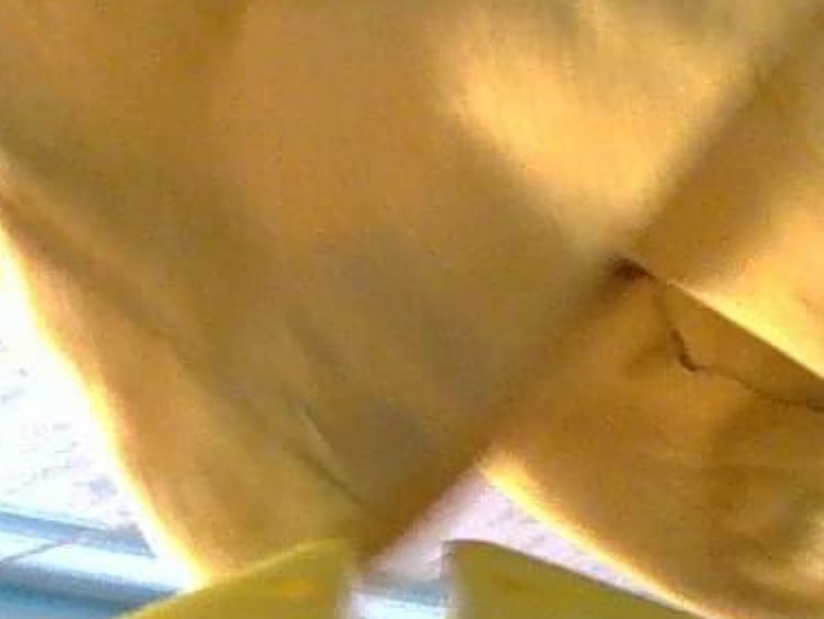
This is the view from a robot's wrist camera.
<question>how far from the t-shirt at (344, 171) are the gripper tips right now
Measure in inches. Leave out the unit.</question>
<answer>2.2</answer>
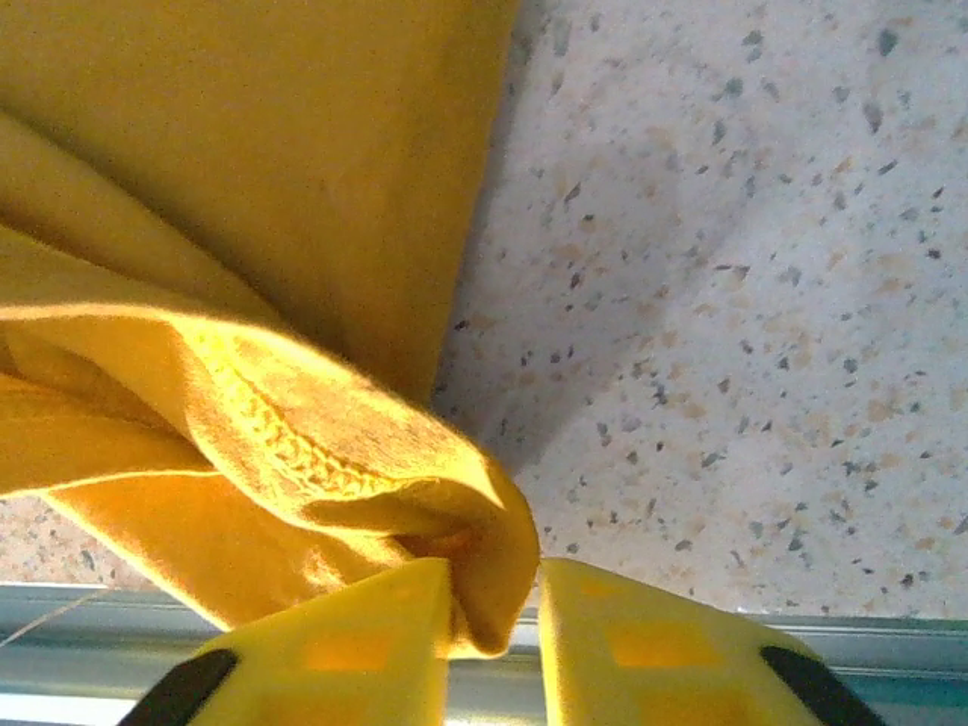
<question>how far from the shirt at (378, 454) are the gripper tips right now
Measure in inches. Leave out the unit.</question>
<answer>1.1</answer>
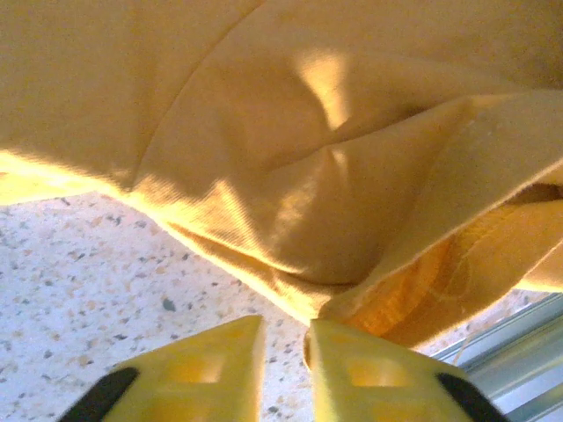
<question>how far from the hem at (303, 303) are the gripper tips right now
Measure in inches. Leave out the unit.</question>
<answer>0.6</answer>
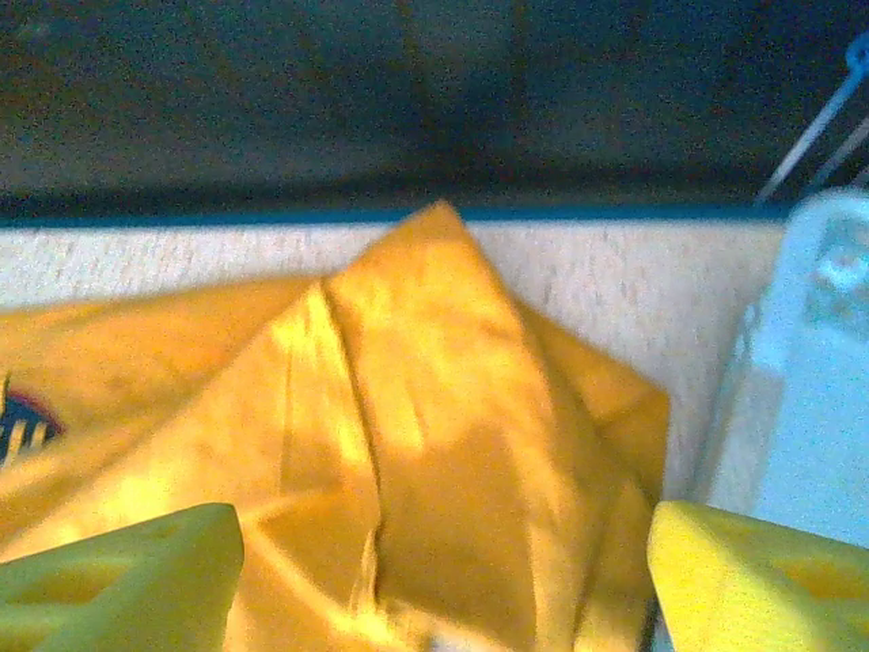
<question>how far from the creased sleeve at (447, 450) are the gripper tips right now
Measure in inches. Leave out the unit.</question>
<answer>4.9</answer>
